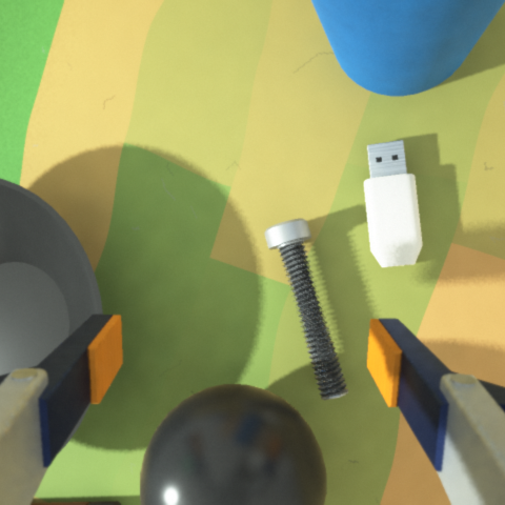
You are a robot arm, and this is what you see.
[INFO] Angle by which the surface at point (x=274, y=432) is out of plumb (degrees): 28
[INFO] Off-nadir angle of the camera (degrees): 14
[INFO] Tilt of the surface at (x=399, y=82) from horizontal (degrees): 84
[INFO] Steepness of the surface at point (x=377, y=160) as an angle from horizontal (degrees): 0
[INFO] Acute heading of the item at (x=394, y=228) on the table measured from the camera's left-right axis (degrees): 85
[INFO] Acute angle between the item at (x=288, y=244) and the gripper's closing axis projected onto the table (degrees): 73
